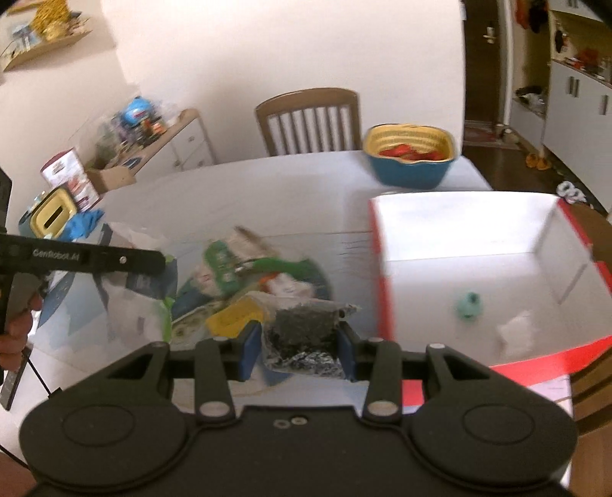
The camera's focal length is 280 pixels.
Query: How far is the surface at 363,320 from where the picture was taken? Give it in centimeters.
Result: 34.0cm.
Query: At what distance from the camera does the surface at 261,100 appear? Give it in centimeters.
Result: 119.3cm.
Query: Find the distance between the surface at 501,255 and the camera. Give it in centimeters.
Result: 35.2cm.
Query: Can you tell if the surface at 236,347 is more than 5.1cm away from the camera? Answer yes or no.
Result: Yes.
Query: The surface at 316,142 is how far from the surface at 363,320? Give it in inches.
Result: 44.7in.
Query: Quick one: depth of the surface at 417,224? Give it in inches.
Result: 13.4in.
